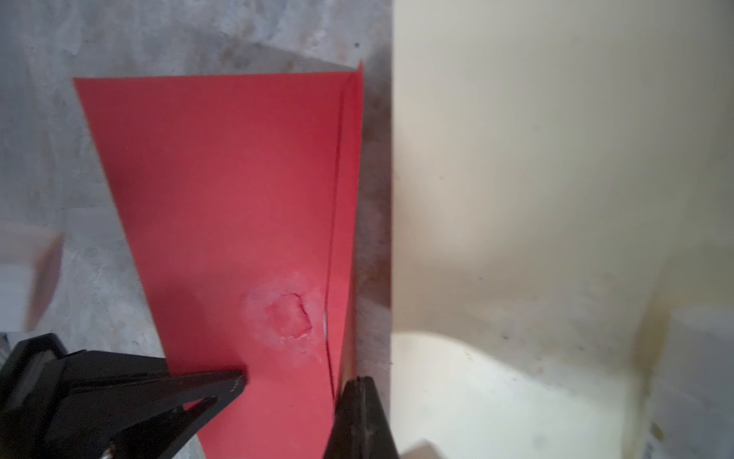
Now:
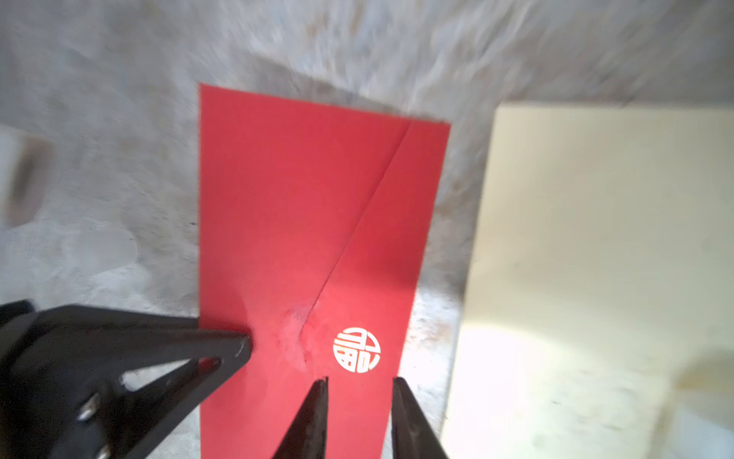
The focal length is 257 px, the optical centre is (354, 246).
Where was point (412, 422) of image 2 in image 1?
on the gripper
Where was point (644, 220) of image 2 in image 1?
[580, 98]
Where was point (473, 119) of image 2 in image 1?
[383, 25]
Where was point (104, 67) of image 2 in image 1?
[85, 58]
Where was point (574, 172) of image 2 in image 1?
[493, 58]
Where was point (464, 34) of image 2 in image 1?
out of view
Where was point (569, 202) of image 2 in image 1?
[492, 95]
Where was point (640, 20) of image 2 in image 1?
out of view
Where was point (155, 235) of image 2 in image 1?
hidden
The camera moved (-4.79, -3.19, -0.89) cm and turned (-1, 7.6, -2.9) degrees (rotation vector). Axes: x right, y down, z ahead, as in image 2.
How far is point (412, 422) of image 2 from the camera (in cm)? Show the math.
Match in image 1: it moves with the camera, so can't triangulate
Estimated depth ~ 7.0 cm
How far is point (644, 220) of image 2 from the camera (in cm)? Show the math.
Match in image 1: (580, 98)
Lens distortion: small, but non-square pixels can throw off triangulation
Estimated depth ~ 9.7 cm
